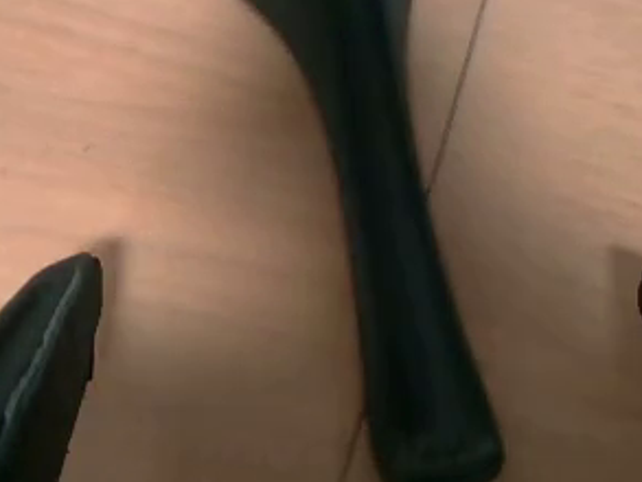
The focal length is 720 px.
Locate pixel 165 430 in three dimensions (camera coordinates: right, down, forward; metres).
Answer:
(-0.031, 0.037, 0.138)

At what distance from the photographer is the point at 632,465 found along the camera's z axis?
5.39 inches

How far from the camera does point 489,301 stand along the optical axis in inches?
6.03

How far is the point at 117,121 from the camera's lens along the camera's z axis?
0.553 feet

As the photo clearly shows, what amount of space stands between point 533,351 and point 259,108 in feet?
0.271

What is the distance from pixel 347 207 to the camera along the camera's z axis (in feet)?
0.502

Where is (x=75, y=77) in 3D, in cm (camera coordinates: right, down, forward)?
(-5.8, -3.8, 17.3)

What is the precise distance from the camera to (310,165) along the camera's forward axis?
165 millimetres

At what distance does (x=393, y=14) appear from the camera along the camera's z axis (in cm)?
17.1

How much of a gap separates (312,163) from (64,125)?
58mm

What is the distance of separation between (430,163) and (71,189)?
0.081 m

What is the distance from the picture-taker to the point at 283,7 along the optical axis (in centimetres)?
17.3

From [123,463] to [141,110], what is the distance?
0.081 meters

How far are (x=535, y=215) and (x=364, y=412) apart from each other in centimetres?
5.9

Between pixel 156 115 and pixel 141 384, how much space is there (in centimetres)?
6.4

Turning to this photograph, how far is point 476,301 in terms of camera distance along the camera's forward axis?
0.153 meters

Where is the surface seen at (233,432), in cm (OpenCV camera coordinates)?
(-1.7, 3.8, 13.8)

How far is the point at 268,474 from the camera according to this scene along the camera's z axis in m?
0.135
